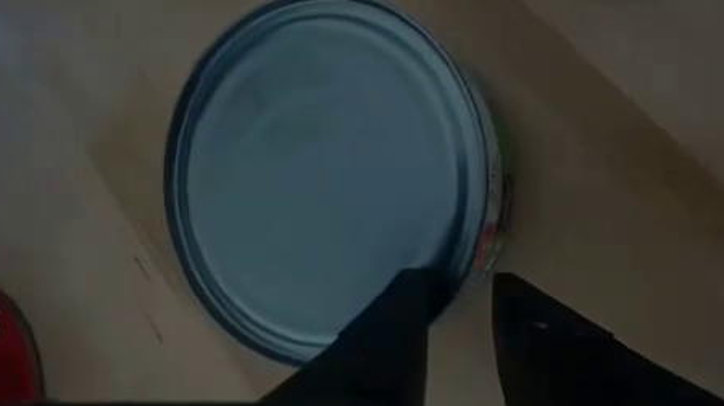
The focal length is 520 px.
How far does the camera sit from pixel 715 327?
0.097 metres

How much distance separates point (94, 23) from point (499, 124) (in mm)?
140

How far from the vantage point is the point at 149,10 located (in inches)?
6.63

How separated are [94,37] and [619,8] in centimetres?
16.1

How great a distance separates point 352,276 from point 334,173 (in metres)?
0.022

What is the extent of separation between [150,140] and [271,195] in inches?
2.79

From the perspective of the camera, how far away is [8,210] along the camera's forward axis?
208 millimetres

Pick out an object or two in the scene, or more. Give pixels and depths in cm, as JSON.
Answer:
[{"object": "green-labelled tin", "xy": [315, 166], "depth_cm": 11.4}]

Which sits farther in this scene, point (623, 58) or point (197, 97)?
point (197, 97)

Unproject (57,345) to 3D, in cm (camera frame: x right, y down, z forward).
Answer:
(-10.7, 5.1, 19.8)

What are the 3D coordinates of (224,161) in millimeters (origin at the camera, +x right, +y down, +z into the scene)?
(-31, -9, 125)

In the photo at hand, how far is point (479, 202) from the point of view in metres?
0.098

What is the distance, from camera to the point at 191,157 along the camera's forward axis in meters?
0.129

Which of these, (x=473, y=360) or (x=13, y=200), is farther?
(x=13, y=200)

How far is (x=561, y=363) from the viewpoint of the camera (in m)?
0.067

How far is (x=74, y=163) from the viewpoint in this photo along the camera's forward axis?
188 mm

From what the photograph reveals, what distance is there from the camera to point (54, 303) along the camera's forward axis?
0.649ft

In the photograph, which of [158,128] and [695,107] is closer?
[695,107]
